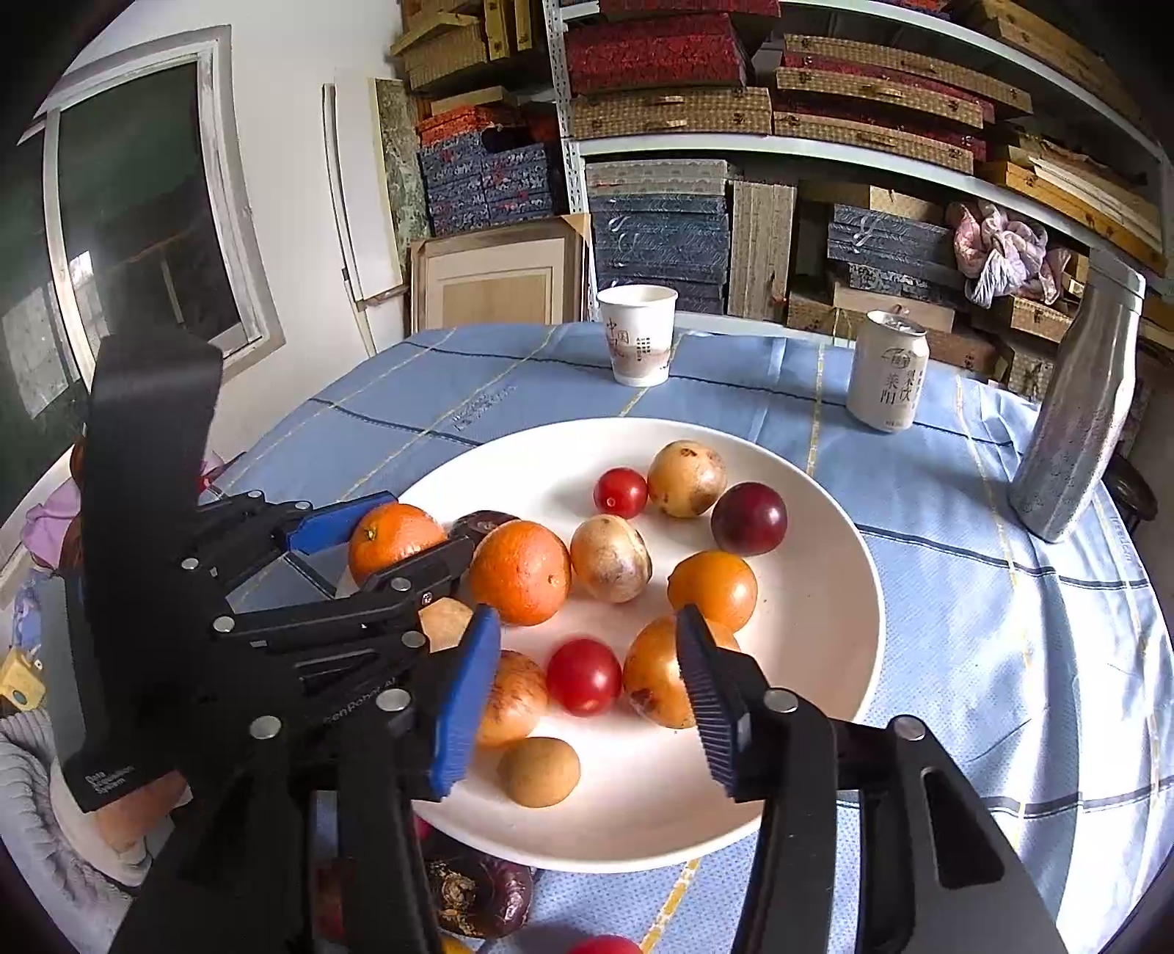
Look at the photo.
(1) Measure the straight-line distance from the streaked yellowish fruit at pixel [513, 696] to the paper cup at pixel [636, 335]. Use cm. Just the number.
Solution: 31.7
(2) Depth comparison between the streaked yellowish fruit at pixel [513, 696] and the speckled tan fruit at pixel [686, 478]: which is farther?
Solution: speckled tan fruit
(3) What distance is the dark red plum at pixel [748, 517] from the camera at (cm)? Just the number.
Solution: 21.2
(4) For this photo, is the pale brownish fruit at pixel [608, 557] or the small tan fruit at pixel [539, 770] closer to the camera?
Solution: small tan fruit
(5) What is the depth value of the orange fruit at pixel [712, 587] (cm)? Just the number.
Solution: 17.6
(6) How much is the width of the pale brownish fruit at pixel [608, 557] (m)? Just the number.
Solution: 0.033
